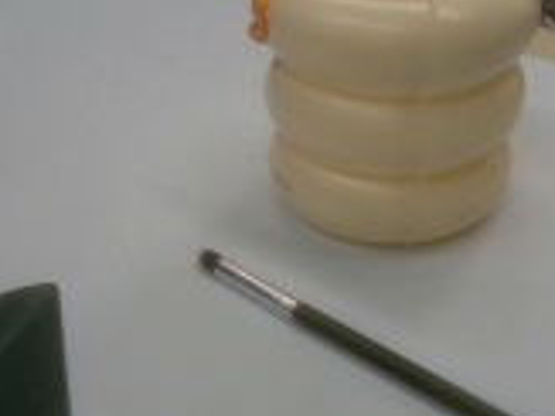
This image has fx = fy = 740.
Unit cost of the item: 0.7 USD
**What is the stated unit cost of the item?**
The stated unit cost is 0.7 USD.

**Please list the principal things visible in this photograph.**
A cream-coloured object with stacked rounded tiers, a thin dark-handled brush, a dark object at the lower left and a small orange item are visible on a pale surface.

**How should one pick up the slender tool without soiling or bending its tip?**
Grip it gently by the handle.

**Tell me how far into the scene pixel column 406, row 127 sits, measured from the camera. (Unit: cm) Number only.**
26.6

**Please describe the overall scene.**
The slightly blurry photograph shows a pale, plain surface with a few objects resting on it. A glossy, cream-coloured object with rounded tiers stands towards the upper right, and a slender brush lies diagonally in front of it. A dark shape is partly visible in the lower left corner, and a bit of orange appears beside the tiered object.

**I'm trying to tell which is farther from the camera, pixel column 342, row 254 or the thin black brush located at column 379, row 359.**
pixel column 342, row 254

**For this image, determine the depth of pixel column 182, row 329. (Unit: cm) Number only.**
27.0

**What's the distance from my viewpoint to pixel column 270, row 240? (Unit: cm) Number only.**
31.3

